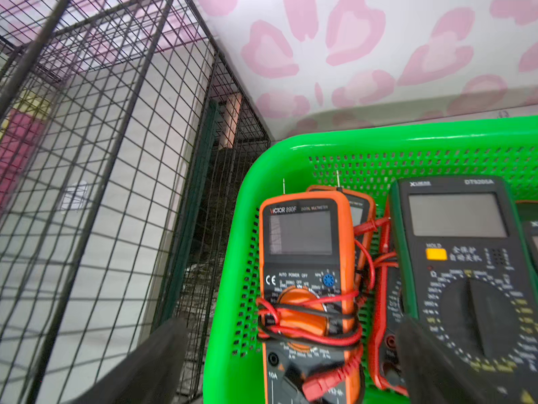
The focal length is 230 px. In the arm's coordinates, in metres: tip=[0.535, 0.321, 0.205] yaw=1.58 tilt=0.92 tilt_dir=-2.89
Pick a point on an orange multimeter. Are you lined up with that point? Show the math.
Orange multimeter: pixel (309, 327)
Spot straight below the gripper: (324, 323)
Gap right in the picture ≈ -0.011 m
Gap up in the picture ≈ -0.003 m
Picture right, in the arm's axes = (cos(yaw), sin(yaw)) = (cos(1.58), sin(1.58)) = (-0.009, 1.000)
Picture up, in the arm's axes = (-sin(yaw), cos(yaw)) = (-1.000, -0.009)
Move = gap right × picture right + gap up × picture up = -0.011 × (-0.009, 1.000) + (-0.003) × (-1.000, -0.009) = (0.003, -0.011) m
Goal = tip + move = (0.535, 0.321) + (0.003, -0.011) = (0.538, 0.310) m
Distance to move = √(0.003² + (-0.011)²) = 0.011 m
Lined up (within 0.02 m)? 0.011 < 0.02, so yes
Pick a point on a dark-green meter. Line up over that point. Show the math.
Dark-green meter: pixel (466, 271)
Spot straight below the gripper: (324, 323)
Gap right in the picture ≈ 0.100 m
Gap up in the picture ≈ 0.031 m
Picture right, in the arm's axes = (cos(yaw), sin(yaw)) = (cos(1.58), sin(1.58)) = (-0.009, 1.000)
Picture up, in the arm's axes = (-sin(yaw), cos(yaw)) = (-1.000, -0.009)
Move = gap right × picture right + gap up × picture up = 0.100 × (-0.009, 1.000) + 0.031 × (-1.000, -0.009) = (-0.032, 0.100) m
Goal = tip + move = (0.535, 0.321) + (-0.032, 0.100) = (0.503, 0.421) m
Distance to move = √((-0.032)² + 0.100²) = 0.105 m
Lined up before moving (within 0.02 m)? 0.105 ≥ 0.02, so no
